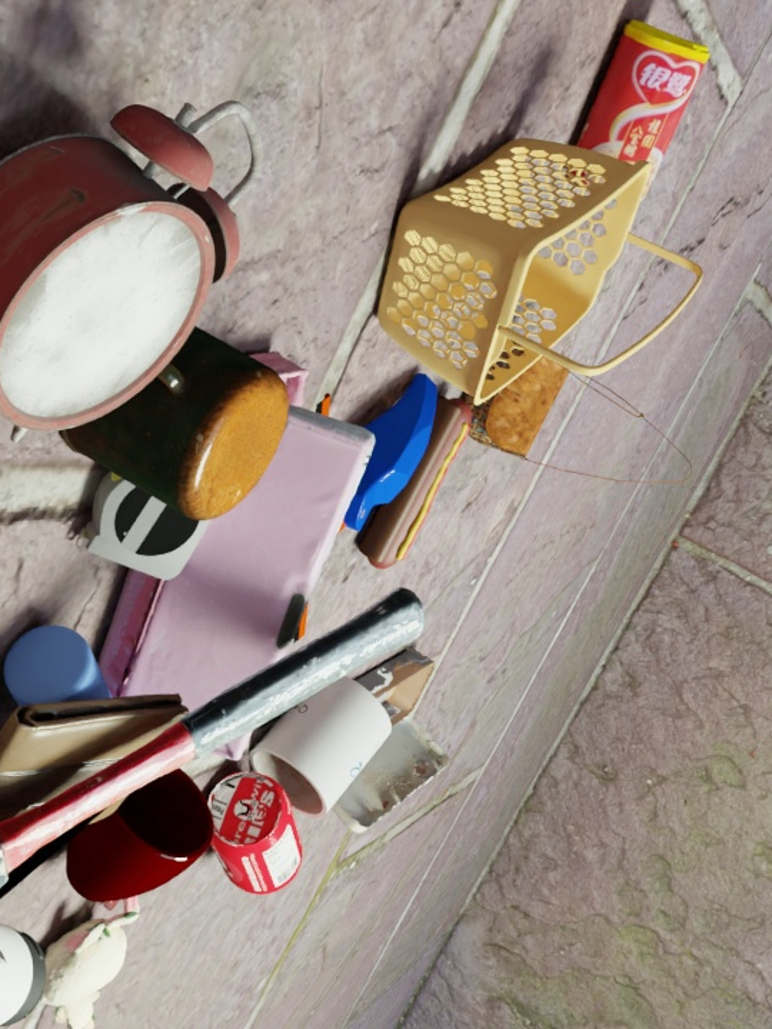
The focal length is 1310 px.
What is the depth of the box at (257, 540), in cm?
76.9
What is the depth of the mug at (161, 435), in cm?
62.5
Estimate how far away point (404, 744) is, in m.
1.272
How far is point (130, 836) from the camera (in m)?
0.847
